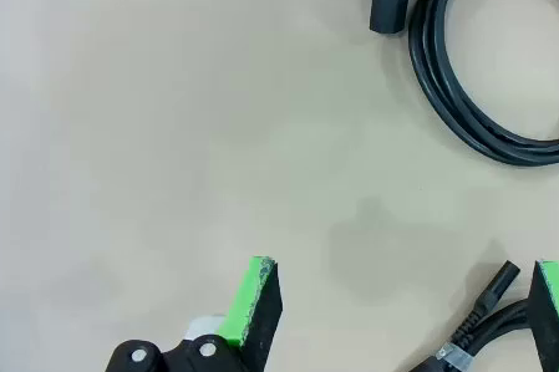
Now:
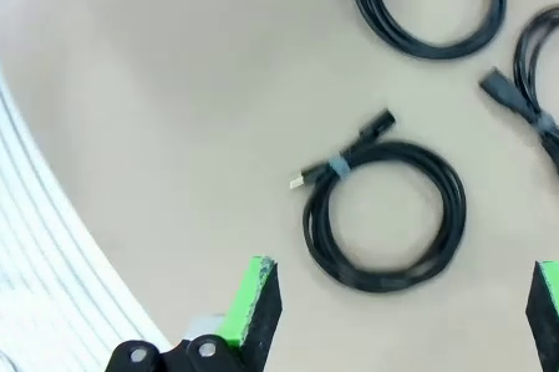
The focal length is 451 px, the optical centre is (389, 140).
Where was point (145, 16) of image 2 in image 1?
[84, 169]
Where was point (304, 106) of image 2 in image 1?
[380, 279]
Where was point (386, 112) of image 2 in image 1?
[507, 266]
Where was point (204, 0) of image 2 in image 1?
[173, 128]
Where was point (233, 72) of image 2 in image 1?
[253, 247]
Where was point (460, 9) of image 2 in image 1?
out of view
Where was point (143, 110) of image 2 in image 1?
[127, 323]
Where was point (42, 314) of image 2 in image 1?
out of view
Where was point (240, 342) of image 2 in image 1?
on the gripper
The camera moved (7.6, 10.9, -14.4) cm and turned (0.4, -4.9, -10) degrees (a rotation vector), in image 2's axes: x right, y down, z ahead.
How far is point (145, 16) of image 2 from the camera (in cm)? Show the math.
Match in image 1: (84, 169)
Lens distortion: too large to triangulate
Depth ≈ 38.1 cm
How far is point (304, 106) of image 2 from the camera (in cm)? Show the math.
Match in image 1: (380, 279)
Lens distortion: small
With the camera's turn undone = (380, 279) rotated by (-0.4, 4.9, 10) degrees = (394, 282)
Shift in y = 282 - 106 = 176 px
Pixels from centre = 282 - 140 = 142 px
Depth = (focal length · move down - pixels from centre · move ahead) / shift = (451 · 10.9 - 142 · (-14.4)) / 176 = (4915.9 - (-2044.8)) / 176 = 6960.7 / 176 = 39.5 cm
